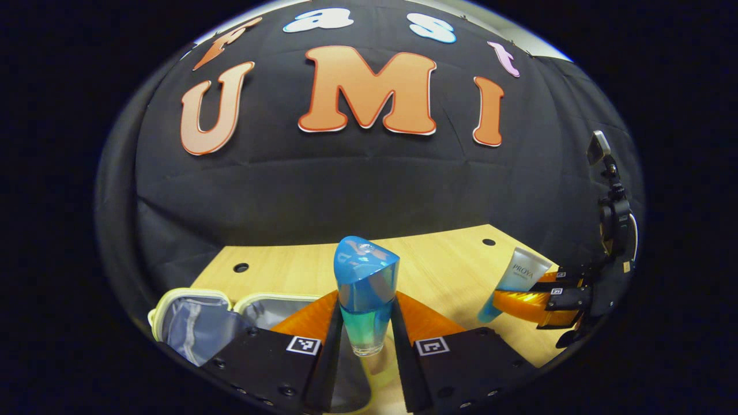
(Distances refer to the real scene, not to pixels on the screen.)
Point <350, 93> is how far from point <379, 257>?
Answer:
45.5 cm
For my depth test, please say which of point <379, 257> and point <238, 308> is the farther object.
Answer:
point <238, 308>
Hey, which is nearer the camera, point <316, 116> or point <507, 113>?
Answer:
point <316, 116>
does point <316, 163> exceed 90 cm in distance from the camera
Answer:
no
